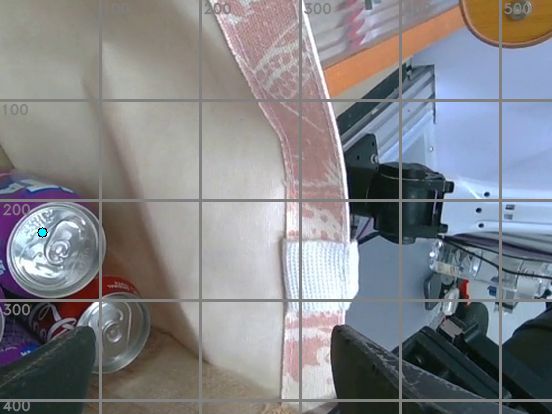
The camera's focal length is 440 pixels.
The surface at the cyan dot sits 5.1 inches from the gripper's fingertips.
